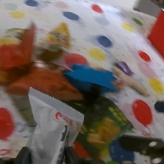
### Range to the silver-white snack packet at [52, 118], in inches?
5.4 inches

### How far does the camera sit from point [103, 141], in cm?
22.0 centimetres

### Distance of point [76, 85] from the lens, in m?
0.214 metres

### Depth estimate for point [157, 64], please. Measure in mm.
418 millimetres

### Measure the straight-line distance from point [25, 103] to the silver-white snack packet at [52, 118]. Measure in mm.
112 millimetres

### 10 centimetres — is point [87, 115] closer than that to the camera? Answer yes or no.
no

